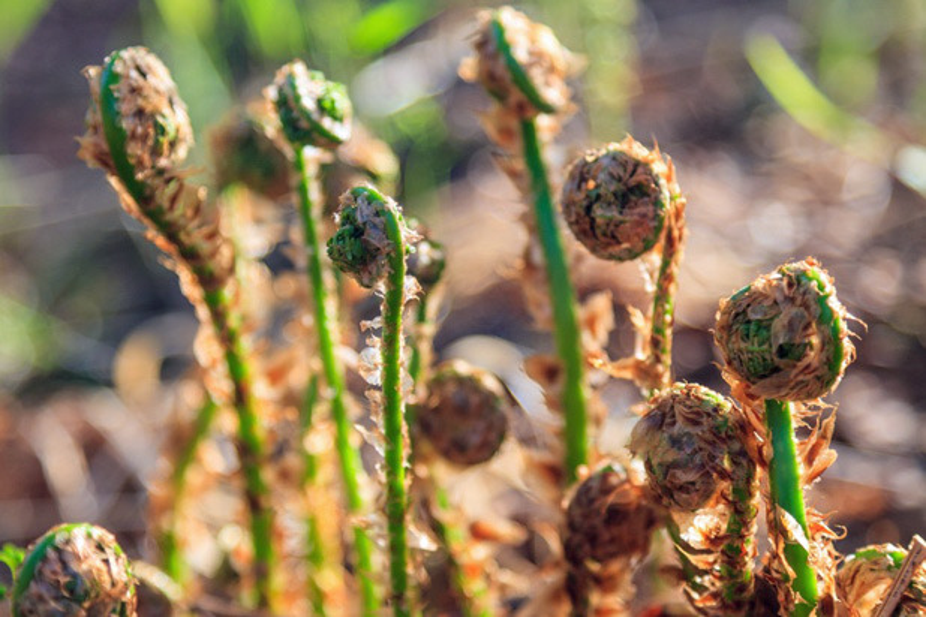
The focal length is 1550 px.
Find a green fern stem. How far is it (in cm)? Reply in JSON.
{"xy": [561, 304], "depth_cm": 35.9}
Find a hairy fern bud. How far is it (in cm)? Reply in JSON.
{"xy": [135, 119], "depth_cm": 31.4}
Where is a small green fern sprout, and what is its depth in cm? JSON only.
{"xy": [191, 244], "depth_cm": 33.4}
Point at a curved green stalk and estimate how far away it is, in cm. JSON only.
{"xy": [222, 333], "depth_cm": 35.2}
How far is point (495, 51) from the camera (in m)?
0.346
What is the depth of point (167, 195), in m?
0.326
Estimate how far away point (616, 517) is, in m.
0.329
